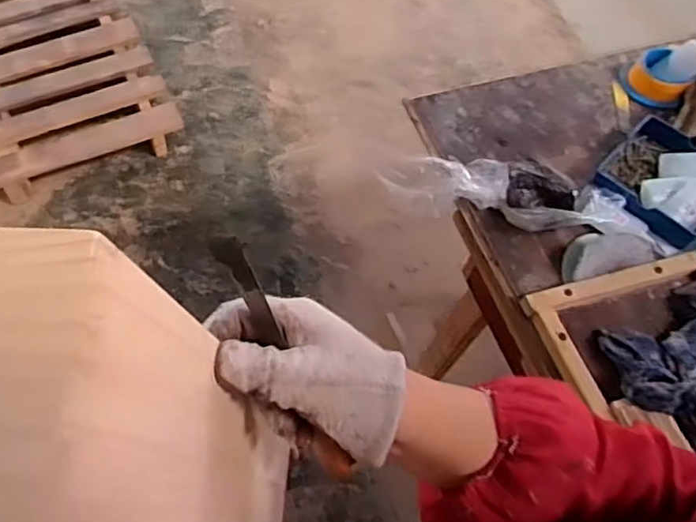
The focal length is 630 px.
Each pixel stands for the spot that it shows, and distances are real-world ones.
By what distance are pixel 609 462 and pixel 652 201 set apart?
1.851 ft

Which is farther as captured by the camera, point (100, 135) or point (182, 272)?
point (100, 135)

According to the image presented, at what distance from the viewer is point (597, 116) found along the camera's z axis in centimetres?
95.6

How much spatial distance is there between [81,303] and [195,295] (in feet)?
4.537

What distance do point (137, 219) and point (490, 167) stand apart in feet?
3.530

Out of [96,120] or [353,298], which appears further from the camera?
[96,120]

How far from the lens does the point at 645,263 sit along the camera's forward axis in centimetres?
82.4

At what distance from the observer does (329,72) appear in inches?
77.81

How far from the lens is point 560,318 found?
0.781 metres

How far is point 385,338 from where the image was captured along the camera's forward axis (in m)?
1.321

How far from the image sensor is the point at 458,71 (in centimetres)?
211.3

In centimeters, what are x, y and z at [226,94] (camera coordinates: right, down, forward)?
(-37.9, -51.3, 184.9)

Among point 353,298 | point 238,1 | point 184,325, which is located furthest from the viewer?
point 238,1

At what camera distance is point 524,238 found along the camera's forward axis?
85.0cm

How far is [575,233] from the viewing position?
87.2cm

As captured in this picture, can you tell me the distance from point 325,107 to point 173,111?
466mm

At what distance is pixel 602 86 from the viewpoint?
99.7 centimetres

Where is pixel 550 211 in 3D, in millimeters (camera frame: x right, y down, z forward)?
(240, -65, 813)

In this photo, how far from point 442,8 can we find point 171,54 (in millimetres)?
942

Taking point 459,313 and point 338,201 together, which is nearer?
point 459,313

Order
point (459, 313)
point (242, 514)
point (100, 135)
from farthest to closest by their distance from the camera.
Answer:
point (100, 135) → point (459, 313) → point (242, 514)

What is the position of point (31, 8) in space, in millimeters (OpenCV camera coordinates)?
(-985, -787, 1768)

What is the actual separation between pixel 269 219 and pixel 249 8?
84.6cm
